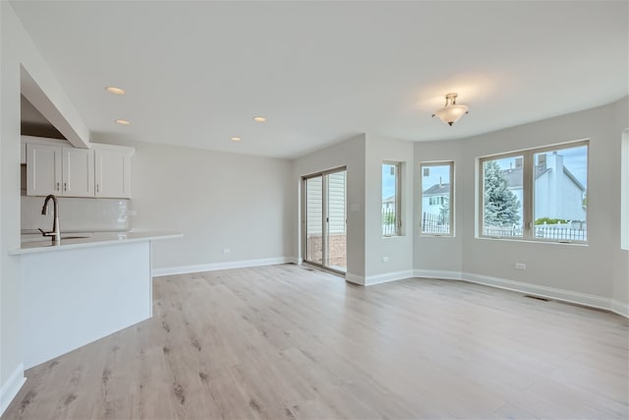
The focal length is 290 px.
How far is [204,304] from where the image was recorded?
3.75 meters

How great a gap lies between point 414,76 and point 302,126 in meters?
1.95

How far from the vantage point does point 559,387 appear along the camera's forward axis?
1.99m

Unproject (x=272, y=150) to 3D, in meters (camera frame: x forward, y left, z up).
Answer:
(5.99, 0.87, 1.23)

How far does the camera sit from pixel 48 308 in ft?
7.80

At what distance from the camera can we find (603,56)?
7.91 ft

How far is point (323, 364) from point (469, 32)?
107 inches

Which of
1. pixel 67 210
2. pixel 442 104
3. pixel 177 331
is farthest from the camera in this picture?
pixel 67 210

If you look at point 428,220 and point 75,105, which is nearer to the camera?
point 75,105

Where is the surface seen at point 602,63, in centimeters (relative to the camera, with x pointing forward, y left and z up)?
(253, -254, 129)

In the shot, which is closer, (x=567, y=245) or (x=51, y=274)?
(x=51, y=274)

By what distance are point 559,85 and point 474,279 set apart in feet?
10.5

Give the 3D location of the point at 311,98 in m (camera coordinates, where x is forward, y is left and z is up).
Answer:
(3.28, 0.04, 1.27)

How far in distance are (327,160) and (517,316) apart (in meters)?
3.85

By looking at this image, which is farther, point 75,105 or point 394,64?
point 75,105

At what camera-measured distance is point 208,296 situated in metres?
4.09

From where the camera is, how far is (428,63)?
250cm

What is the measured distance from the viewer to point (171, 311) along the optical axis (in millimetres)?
3490

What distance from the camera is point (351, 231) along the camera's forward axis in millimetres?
5039

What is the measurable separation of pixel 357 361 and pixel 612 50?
10.7 ft

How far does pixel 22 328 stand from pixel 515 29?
428cm

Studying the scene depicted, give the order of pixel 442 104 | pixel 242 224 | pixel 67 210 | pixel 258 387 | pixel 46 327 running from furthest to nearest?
pixel 242 224
pixel 67 210
pixel 442 104
pixel 46 327
pixel 258 387

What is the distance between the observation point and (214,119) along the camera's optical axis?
4012 mm
